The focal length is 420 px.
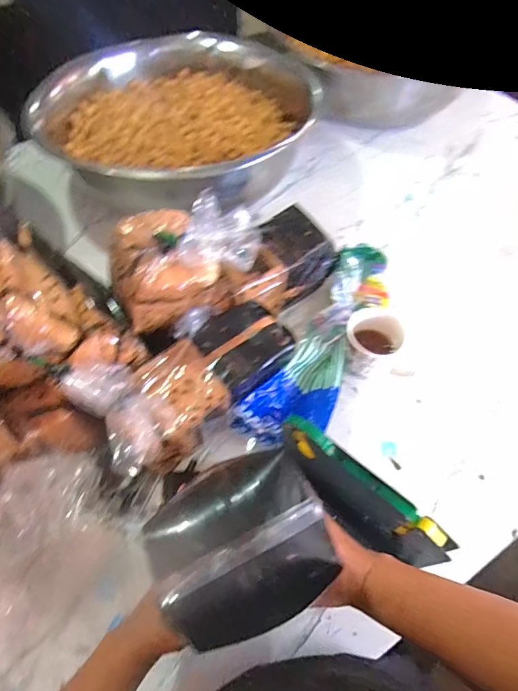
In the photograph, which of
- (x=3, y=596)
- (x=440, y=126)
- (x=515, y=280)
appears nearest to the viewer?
(x=3, y=596)

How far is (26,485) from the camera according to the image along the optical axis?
0.454 m

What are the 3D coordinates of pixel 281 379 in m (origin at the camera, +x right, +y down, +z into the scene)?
(0.032, 0.050, 0.613)

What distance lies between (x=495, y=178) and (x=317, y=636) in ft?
3.129

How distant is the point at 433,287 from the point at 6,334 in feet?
2.269

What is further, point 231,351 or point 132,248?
point 231,351

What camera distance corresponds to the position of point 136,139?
814mm

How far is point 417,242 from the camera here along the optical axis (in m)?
0.829

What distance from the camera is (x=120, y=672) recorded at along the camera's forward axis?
0.373m

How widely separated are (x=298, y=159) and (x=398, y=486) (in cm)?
73.4

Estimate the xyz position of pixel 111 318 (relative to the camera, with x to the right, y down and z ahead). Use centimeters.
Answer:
(-21.2, -3.9, 60.0)

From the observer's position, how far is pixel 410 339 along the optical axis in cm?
73.0

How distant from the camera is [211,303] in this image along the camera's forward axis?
1.991 feet

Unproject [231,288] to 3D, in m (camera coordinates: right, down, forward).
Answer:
(-0.041, -0.085, 0.620)

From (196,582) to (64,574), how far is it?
31.7 cm

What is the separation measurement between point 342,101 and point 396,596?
1019 mm

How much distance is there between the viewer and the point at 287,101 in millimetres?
941

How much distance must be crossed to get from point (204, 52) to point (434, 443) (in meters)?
0.995

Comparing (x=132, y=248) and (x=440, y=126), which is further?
(x=440, y=126)

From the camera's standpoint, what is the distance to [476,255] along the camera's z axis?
0.819 metres

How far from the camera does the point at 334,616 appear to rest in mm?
505

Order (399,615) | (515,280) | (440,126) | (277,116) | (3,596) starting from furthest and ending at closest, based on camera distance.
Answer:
1. (440,126)
2. (277,116)
3. (515,280)
4. (3,596)
5. (399,615)

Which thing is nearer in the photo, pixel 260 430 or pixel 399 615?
pixel 399 615
